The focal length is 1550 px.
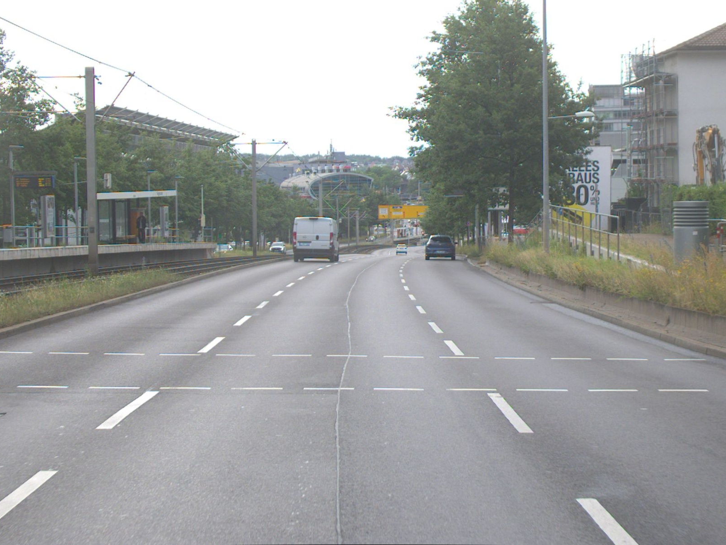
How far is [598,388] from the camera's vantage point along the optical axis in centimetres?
1561

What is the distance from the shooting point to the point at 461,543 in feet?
25.4

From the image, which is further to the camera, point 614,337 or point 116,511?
point 614,337

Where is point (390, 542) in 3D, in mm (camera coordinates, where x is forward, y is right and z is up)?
(7707, 137, -1326)

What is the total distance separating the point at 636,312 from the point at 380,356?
10266mm

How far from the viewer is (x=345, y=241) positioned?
76.5 m

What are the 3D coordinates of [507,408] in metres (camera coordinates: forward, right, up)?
(13.65, 1.27, -1.19)

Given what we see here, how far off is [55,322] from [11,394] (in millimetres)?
10070

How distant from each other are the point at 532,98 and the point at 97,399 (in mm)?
56652

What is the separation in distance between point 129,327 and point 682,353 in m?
8.79

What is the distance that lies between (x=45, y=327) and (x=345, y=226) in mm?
52526

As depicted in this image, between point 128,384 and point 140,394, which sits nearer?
point 140,394

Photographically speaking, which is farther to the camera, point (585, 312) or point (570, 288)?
point (570, 288)

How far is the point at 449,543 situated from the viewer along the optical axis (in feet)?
25.4

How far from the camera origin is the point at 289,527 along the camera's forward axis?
8.18 metres

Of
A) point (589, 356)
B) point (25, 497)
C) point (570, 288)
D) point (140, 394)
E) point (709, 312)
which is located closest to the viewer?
point (25, 497)

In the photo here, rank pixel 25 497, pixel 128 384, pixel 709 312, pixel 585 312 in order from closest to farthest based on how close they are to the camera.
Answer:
pixel 25 497 → pixel 128 384 → pixel 709 312 → pixel 585 312

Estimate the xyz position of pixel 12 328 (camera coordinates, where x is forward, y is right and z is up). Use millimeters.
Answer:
(22331, -5046, -795)

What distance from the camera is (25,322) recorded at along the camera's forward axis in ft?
77.8

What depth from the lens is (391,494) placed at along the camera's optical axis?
9.18 metres

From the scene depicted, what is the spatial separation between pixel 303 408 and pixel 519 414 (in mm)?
1891

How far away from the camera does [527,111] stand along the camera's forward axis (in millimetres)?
68948

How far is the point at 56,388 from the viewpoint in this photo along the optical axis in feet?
49.7
